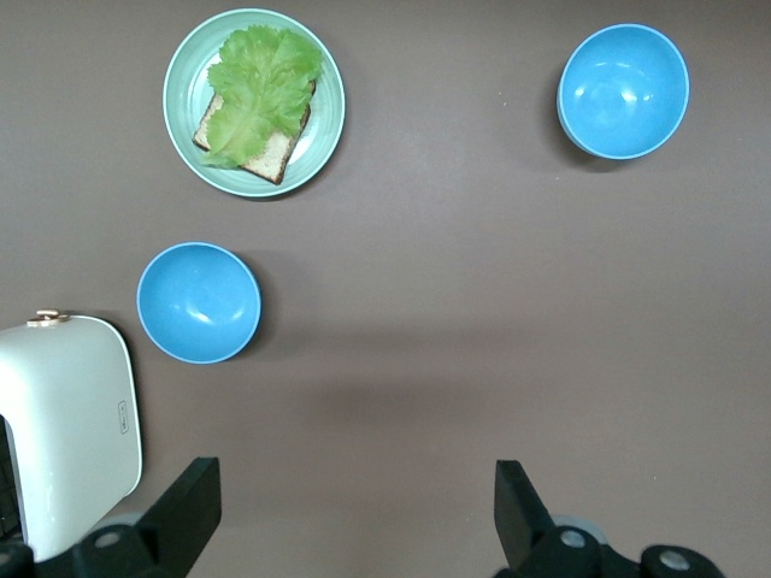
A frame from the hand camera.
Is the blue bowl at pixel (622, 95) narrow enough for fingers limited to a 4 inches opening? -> no
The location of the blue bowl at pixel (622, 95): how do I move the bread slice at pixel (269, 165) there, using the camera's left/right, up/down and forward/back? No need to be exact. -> 16 inches right; 3 inches up; 0 inches forward
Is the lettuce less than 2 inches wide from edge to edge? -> no
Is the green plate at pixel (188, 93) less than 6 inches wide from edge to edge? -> no
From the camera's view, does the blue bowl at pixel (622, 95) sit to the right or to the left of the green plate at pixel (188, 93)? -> right
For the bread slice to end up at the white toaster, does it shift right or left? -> left
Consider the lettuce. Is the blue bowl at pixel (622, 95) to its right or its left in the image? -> right
